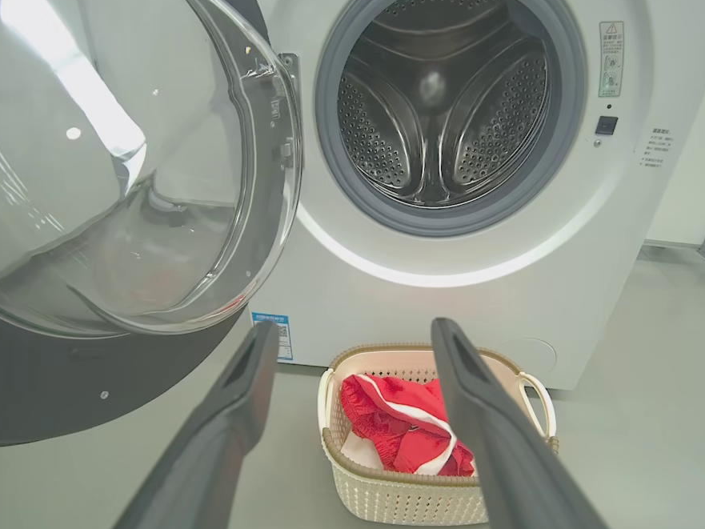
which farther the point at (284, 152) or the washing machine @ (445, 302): the washing machine @ (445, 302)
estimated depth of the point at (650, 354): 78 centimetres
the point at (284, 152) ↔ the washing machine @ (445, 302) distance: 34 centimetres
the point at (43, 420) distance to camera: 26 centimetres
